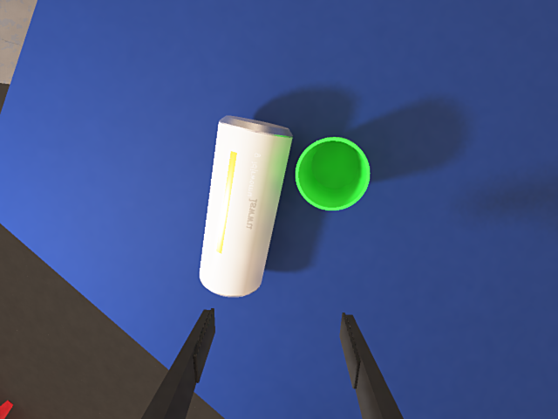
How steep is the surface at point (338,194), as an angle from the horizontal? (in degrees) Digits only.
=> 84
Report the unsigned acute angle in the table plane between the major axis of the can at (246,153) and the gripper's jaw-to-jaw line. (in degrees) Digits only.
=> 80
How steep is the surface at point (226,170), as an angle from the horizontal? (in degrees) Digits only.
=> 19
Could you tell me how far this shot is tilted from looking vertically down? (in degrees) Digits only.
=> 21
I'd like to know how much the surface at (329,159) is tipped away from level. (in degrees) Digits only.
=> 0
